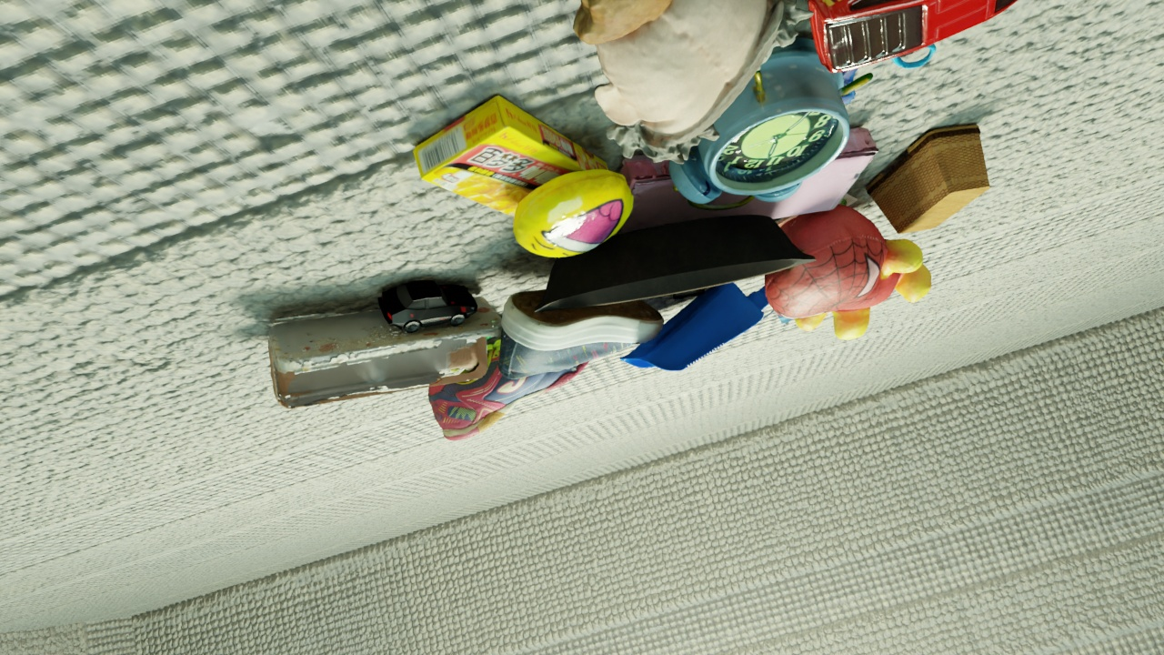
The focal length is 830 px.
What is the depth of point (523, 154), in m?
0.593
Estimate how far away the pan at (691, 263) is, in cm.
79.8
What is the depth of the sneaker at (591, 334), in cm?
86.8
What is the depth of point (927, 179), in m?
0.789
